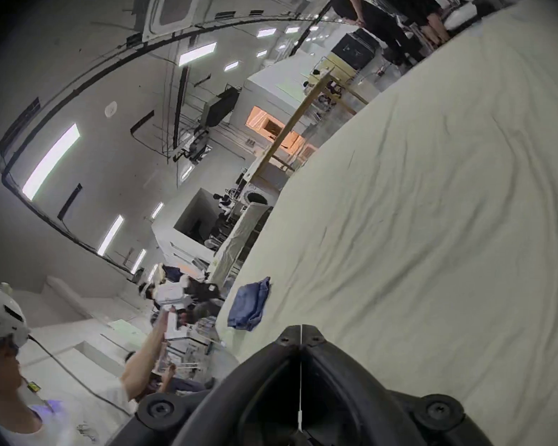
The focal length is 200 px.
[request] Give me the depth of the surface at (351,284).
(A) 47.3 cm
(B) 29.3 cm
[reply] B
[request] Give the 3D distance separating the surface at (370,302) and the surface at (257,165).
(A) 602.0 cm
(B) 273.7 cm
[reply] B
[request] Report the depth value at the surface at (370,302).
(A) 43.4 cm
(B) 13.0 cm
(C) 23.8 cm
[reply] C
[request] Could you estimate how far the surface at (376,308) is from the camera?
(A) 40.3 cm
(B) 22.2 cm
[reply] B
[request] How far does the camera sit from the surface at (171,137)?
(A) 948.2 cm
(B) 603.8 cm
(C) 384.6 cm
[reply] B
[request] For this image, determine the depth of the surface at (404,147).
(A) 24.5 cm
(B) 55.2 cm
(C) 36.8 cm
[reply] C
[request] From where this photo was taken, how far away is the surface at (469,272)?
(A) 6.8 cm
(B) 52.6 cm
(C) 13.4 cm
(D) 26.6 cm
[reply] C
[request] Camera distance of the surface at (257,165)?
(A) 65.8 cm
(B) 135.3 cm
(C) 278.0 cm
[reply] C
